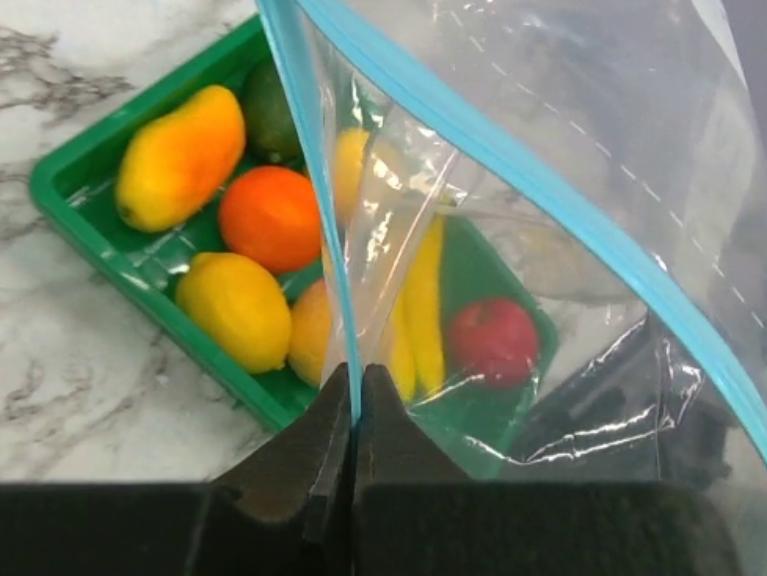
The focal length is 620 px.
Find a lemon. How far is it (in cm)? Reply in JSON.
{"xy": [231, 297], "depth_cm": 38.1}
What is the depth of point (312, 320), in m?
0.416
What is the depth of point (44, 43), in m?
0.408
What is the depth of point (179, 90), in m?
0.394
